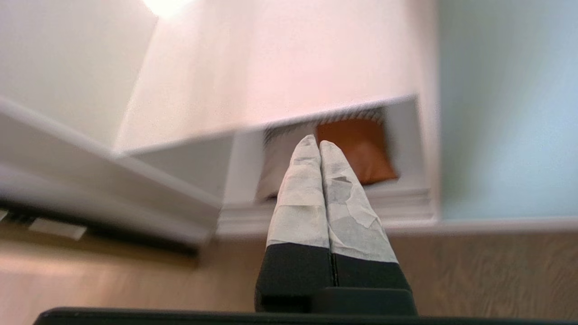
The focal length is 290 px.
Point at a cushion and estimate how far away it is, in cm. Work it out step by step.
Pixel: (361, 149)
Edges: (346, 119), (365, 185)
Apparent size = sqrt((365 - 346)**2 + (185 - 119)**2) = 69 px
Actual size ~ 20.4 cm
Depth = focal length * actual size / apparent size = 290 * 20.4 / 69 = 85.7 cm
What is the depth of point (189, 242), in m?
1.123
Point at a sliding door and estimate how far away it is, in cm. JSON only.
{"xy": [313, 60], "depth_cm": 54.6}
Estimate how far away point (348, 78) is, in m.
0.495
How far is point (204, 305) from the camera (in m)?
1.039
